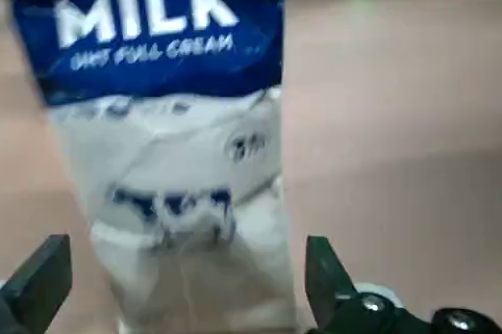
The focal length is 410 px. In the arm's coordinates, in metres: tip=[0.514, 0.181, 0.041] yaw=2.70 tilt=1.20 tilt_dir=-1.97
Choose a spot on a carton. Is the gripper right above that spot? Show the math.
Carton: at (157, 95)
Spot straight below the gripper: (190, 241)
Error right in the image: about -0.001 m
Error up in the image: about -0.003 m
Image right, in the arm's axes = (cos(yaw), sin(yaw)) = (cos(2.70), sin(2.70)) = (-0.904, 0.427)
Image up, in the arm's axes = (-sin(yaw), cos(yaw)) = (-0.427, -0.904)
Move = error right * image right + error up * image up = -0.001 * (-0.904, 0.427) + (-0.003) * (-0.427, -0.904) = (0.002, 0.002) m
New position = tip + move = (0.514, 0.181) + (0.002, 0.002) = (0.516, 0.183) m
Distance to move = sqrt(0.002^2 + 0.002^2) = 0.003 m
Lined up (within 0.02 m)? 0.003 < 0.02, so yes
